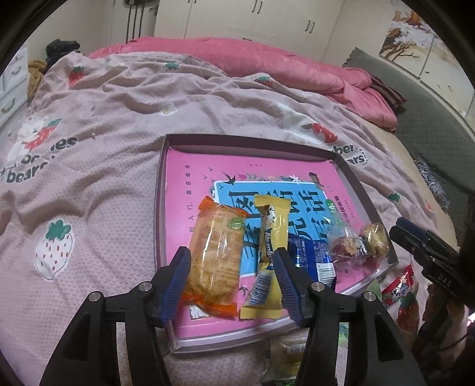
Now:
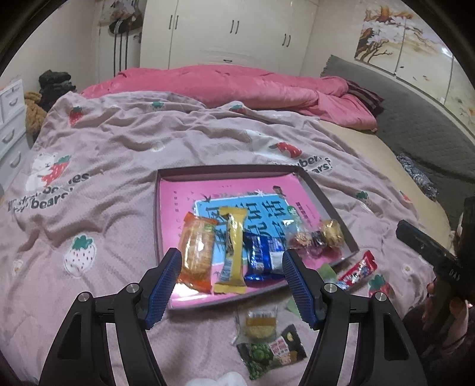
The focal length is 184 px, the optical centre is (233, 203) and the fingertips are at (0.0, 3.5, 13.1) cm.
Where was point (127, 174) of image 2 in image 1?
[125, 139]
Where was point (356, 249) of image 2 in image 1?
[396, 260]
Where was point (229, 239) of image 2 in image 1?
[268, 245]
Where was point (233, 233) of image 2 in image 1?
[275, 236]
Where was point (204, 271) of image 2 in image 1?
[229, 290]
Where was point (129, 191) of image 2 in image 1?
[125, 162]
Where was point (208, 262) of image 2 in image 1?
[235, 277]
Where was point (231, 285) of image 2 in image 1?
[264, 309]
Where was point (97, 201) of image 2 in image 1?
[80, 174]
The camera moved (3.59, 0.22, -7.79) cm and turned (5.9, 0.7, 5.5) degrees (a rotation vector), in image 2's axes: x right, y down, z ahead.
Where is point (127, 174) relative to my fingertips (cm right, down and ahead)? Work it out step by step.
In image 1: (125, 139)
Lens distortion: too large to triangulate
Estimated depth ≈ 29.4 cm
Right of the camera ≈ -19.6 cm
Down from the camera ≈ -5.3 cm
From the fingertips = (right, down, depth) − fingertips = (-19.6, -5.3, 29.4) − (0.0, 3.5, 13.1) = (-19.6, -8.8, 16.3) cm
If I closed now, would that point be between the fingertips? no
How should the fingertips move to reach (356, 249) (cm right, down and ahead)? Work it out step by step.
In image 1: (396, 260)
Lens distortion: too large to triangulate
Estimated depth ≈ 25.3 cm
Right of the camera ≈ 20.8 cm
Down from the camera ≈ 7.7 cm
From the fingertips = (right, down, depth) − fingertips = (20.8, 7.7, 25.3) − (0.0, 3.5, 13.1) = (20.8, 4.2, 12.2) cm
If I closed now, would that point be between the fingertips? no
